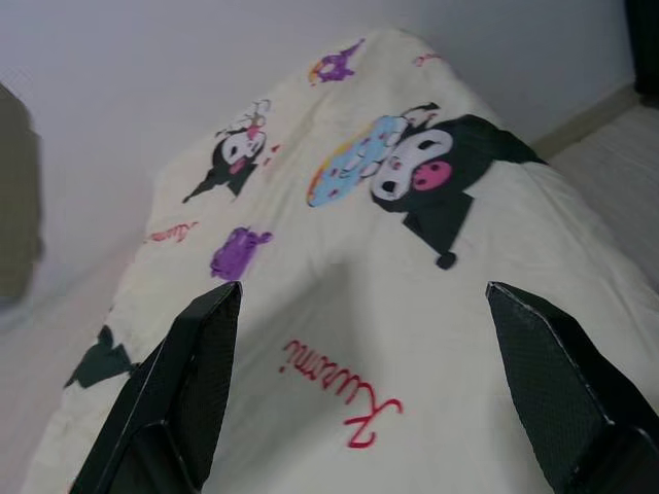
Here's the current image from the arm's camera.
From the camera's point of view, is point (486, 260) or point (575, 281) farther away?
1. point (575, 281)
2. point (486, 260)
2.

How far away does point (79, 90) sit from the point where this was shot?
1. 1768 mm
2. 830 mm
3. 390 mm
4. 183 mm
2.

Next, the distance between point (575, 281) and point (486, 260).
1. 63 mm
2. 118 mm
1.

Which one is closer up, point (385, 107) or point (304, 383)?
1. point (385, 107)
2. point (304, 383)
2.

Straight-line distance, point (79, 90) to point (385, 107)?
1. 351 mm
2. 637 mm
2.

